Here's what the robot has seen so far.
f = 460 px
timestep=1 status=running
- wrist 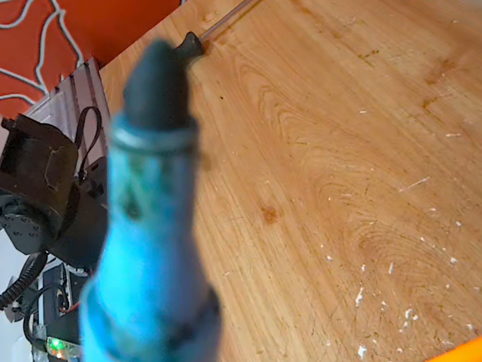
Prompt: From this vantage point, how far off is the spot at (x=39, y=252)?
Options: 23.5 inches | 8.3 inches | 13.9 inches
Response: 13.9 inches

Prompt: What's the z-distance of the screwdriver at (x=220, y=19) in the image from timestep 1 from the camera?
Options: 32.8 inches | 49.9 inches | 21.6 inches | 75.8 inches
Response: 21.6 inches

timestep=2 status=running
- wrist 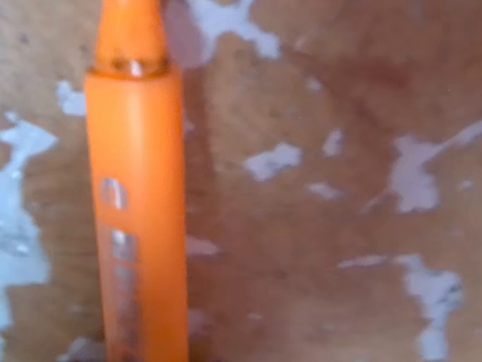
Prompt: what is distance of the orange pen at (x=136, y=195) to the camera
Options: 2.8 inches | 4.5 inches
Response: 2.8 inches

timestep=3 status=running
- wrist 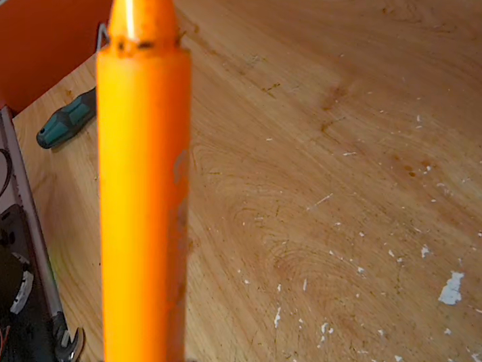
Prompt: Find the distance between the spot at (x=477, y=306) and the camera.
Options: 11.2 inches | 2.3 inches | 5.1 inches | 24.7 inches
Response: 11.2 inches

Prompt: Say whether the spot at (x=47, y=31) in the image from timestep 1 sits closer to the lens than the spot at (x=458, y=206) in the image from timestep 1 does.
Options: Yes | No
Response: No

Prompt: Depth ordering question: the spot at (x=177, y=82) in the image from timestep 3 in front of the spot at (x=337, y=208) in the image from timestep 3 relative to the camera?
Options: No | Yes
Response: Yes

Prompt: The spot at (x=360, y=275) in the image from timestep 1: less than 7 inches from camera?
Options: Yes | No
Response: No

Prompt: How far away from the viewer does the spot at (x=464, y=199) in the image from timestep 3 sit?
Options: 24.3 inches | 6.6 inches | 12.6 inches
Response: 12.6 inches

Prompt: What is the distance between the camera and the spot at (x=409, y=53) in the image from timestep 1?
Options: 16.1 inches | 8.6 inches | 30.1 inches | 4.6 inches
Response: 16.1 inches

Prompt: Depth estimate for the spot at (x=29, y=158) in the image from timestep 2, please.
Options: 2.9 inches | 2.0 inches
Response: 2.9 inches

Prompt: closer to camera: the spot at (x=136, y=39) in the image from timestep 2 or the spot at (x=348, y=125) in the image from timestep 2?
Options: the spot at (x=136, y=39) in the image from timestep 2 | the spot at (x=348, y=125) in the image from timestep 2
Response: the spot at (x=136, y=39) in the image from timestep 2

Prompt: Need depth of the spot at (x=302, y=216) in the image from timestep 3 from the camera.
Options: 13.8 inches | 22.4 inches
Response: 13.8 inches

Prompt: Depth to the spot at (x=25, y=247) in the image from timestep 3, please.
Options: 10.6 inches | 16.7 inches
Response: 16.7 inches

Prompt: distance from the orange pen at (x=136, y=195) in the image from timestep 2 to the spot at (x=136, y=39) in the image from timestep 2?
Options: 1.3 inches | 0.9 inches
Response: 0.9 inches

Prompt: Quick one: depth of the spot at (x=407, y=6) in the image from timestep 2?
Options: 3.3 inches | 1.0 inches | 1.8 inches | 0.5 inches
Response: 3.3 inches

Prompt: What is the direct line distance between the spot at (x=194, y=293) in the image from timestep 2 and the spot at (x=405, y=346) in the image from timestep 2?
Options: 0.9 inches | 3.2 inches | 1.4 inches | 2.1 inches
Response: 2.1 inches

